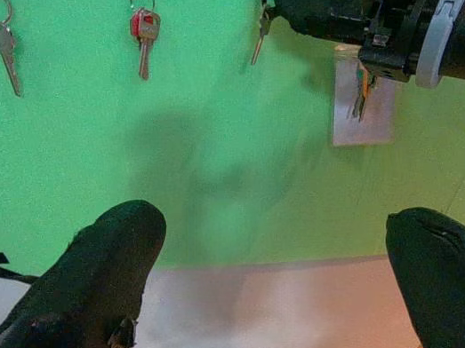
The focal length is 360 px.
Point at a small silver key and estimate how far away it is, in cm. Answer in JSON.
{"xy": [150, 21], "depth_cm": 24.9}
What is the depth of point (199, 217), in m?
0.371
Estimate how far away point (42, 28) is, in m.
0.245
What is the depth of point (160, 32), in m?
0.261
